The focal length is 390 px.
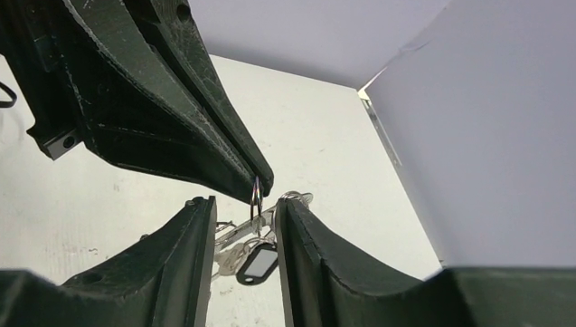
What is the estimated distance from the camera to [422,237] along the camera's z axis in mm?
756

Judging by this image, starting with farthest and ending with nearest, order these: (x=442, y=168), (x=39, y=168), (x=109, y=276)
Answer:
(x=442, y=168) > (x=39, y=168) > (x=109, y=276)

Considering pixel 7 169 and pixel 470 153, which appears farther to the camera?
pixel 470 153

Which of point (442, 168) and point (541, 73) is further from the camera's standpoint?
point (442, 168)

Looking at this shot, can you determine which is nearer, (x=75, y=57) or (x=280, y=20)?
(x=75, y=57)

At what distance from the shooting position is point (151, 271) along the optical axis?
0.247 feet

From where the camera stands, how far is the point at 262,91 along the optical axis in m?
0.725

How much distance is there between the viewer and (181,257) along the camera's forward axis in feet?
0.287

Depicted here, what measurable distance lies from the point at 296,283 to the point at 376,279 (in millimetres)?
35

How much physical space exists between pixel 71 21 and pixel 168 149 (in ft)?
0.208

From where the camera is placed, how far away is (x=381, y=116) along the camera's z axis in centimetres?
93.0

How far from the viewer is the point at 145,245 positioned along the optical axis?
0.093 meters

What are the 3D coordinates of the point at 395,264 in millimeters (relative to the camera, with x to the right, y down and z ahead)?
(176, 165, 667)

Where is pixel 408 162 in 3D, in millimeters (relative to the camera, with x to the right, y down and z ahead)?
(255, -2, 864)

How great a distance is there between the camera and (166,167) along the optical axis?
0.174 m

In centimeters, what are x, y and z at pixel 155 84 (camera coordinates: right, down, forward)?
(-4.9, -2.9, 14.0)

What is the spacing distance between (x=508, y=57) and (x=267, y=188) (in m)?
0.690

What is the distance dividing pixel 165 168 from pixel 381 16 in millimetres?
708

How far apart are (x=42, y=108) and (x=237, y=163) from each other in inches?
3.43

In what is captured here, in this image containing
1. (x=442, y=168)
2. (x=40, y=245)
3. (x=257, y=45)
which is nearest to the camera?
(x=40, y=245)

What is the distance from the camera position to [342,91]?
895mm

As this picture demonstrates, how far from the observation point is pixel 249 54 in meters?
0.758

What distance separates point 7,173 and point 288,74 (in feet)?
1.796
